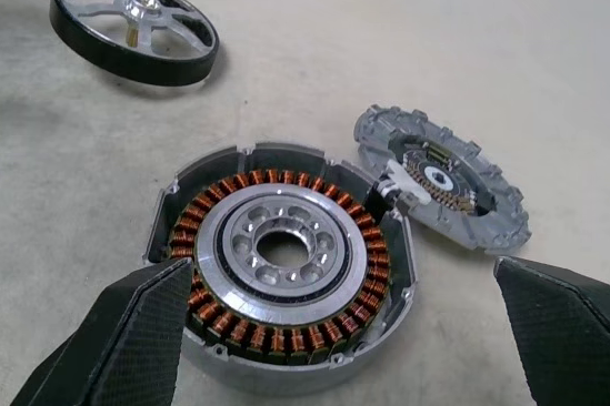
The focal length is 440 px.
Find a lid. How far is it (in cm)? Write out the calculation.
Pixel: (445, 184)
Endpoints: (355, 127), (530, 232)
Size in pixels = sqrt((530 - 355)^2 + (232 - 127)^2) = 204 px
Physical size ≈ 9.2 cm
Distance = focal length * physical size / size in pixels = 440 * 9.2 / 204 = 19.8 cm
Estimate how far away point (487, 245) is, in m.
0.181
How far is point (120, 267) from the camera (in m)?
0.155
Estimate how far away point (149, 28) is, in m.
0.220
